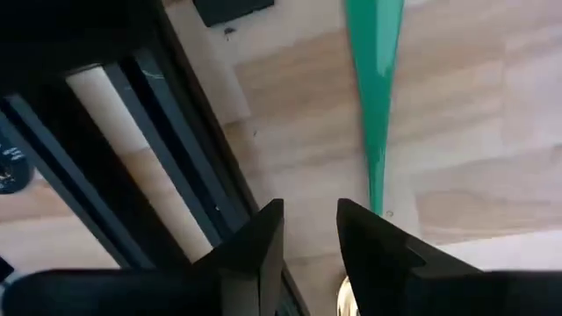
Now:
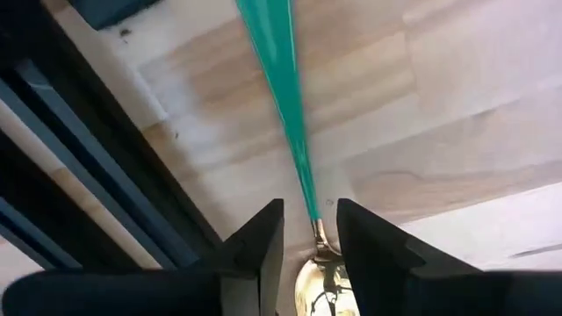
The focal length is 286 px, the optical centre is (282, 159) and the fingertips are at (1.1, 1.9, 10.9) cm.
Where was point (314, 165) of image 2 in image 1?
[385, 175]
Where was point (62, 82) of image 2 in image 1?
[170, 74]
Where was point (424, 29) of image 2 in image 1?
[523, 59]
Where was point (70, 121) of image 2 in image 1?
[170, 112]
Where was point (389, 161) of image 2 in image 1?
[458, 181]
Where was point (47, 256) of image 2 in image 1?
[114, 240]
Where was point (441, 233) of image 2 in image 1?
[489, 255]
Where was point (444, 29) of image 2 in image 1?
[542, 61]
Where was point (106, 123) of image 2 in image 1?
[198, 116]
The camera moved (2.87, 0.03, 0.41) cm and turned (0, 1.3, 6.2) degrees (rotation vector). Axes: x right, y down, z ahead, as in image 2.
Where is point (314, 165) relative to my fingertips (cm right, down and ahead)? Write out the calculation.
In image 1: (385, 175)
Lens distortion: small
Without the rotation = (385, 175) rotated by (0, -1.3, -6.2) degrees = (379, 164)
Parallax in x = 379 - 314 = 65 px
Pixels from centre = 379 - 282 = 97 px
Depth = (focal length × move right - pixels from centre × move ahead) / parallax = (286 × 2.87 - 97 × 0.41) / 65 = (820.82 - 39.77) / 65 = 781.05 / 65 = 12.0 cm
Right of the camera = (x - centre x) × depth / focal length = (314 - 282) × 12.0 / 286 = 1.3 cm
Down from the camera = (y - centre y) × depth / focal length = (165 - 159) × 12.0 / 286 = 0.3 cm
From the fingertips = (right, down, depth) - fingertips = (1.3, 0.3, 12.0) - (1.1, 1.9, 10.9) = (0.2, -1.6, 1.1) cm
Between the fingers? no
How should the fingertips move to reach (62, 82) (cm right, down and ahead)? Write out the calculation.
In image 1: (170, 74)
Lens distortion: small
Without the rotation = (170, 74) rotated by (0, -1.3, -6.2) degrees = (154, 86)
Parallax in x = 154 - 62 = 92 px
Pixels from centre = 154 - 282 = -128 px
Depth = (focal length × move right - pixels from centre × move ahead) / parallax = (286 × 2.87 - (-128) × 0.41) / 92 = (820.82 - (-52.48)) / 92 = 873.3 / 92 = 9.5 cm
Right of the camera = (x - centre x) × depth / focal length = (62 - 282) × 9.5 / 286 = -7.3 cm
Down from the camera = (y - centre y) × depth / focal length = (82 - 159) × 9.5 / 286 = -2.6 cm
From the fingertips = (right, down, depth) - fingertips = (-7.3, -2.6, 9.5) - (1.1, 1.9, 10.9) = (-8.4, -4.5, -1.4) cm
Between the fingers? no
